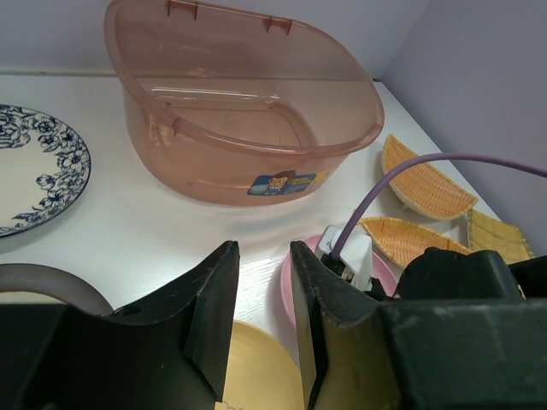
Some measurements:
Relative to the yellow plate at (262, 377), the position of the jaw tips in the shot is higher.
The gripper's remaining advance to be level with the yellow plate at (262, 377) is 0.4 inches.
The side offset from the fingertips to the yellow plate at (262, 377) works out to 0.4 inches to the left.
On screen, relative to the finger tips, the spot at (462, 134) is higher.
